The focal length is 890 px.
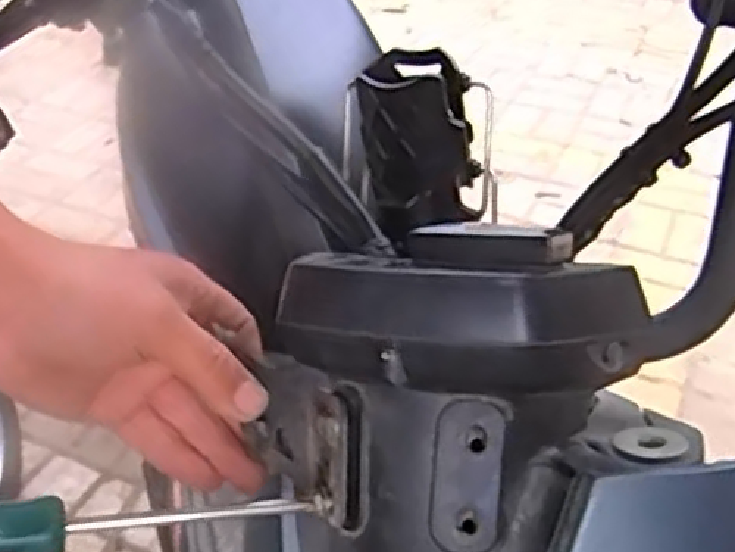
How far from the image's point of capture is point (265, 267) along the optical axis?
0.47m

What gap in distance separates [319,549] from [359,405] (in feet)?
0.23

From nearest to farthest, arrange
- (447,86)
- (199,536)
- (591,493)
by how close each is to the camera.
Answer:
(591,493), (447,86), (199,536)

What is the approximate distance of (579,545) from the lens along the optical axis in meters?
0.34

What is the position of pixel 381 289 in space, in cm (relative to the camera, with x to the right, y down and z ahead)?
(0.5, 0.5, 34.4)

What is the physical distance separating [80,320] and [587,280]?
0.19 meters

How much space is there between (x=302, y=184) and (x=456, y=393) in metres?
0.15

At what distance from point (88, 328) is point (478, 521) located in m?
0.17

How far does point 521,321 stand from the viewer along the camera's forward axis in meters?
0.32

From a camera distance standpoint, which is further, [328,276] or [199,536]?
[199,536]

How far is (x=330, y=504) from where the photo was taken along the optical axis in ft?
1.19

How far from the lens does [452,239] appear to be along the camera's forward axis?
350 millimetres

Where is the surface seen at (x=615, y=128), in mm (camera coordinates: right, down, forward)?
(644, -384, 2379)

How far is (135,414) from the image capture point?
0.38 meters

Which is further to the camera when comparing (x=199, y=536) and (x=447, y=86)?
(x=199, y=536)

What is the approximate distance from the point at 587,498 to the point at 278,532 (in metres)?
0.14

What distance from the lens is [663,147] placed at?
0.35 metres

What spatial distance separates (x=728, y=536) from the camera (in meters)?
0.35

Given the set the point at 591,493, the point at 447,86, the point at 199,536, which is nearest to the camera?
the point at 591,493

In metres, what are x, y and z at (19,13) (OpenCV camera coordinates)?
(-0.169, -0.127, 0.425)

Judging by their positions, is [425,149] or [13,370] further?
[425,149]

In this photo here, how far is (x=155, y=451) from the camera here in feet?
1.25

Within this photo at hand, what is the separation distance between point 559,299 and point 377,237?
11.9cm
